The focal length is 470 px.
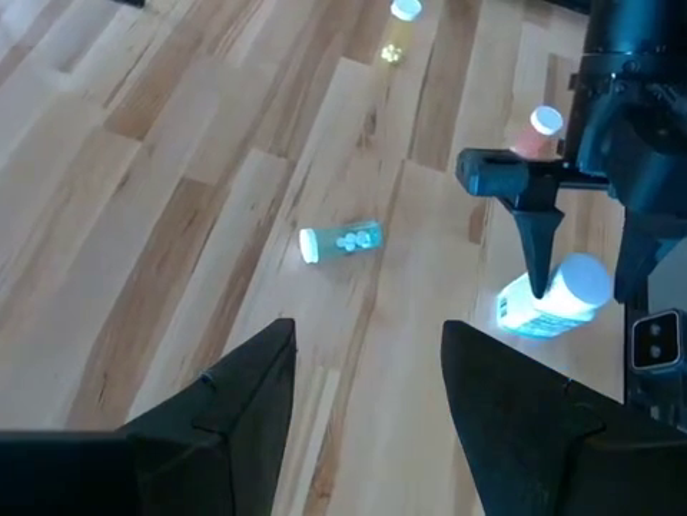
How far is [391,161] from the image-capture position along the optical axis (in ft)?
1.43

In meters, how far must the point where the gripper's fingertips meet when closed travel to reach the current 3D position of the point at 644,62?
0.24

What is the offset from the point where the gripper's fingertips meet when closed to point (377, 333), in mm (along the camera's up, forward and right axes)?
(-39, 258, 18)

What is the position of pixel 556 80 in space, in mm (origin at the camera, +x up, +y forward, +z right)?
(197, 520, 237)

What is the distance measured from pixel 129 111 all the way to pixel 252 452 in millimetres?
418

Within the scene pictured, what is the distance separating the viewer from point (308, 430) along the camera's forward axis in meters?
0.33

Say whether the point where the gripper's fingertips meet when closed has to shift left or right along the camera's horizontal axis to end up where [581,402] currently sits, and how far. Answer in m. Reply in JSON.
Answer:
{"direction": "right", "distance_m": 0.027}

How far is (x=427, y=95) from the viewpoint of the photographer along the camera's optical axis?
0.48 metres

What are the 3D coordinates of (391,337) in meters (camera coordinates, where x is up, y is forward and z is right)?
(-0.063, 0.368, 0.038)

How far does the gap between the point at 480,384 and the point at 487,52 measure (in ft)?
1.71

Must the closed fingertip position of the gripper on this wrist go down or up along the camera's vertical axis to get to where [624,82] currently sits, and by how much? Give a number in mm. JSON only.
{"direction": "up", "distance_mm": 117}

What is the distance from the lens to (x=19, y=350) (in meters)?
0.32

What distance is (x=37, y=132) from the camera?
0.39 meters

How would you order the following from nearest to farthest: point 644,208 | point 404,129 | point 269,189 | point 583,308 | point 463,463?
point 644,208 < point 583,308 < point 463,463 < point 269,189 < point 404,129

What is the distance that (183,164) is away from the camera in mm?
397

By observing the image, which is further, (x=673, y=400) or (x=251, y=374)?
(x=673, y=400)

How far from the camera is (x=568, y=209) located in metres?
0.45

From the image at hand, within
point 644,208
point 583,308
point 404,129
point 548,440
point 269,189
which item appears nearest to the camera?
point 548,440

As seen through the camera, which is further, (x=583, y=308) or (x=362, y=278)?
(x=362, y=278)

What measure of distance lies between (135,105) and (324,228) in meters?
0.21

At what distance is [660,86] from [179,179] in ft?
1.12

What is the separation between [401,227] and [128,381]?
0.25 m

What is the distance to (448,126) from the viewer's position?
1.528ft

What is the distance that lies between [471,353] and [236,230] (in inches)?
12.43

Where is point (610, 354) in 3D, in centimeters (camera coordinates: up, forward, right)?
(-8.1, 39.0, 22.4)

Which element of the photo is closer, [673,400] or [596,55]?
[596,55]

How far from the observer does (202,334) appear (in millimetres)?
344
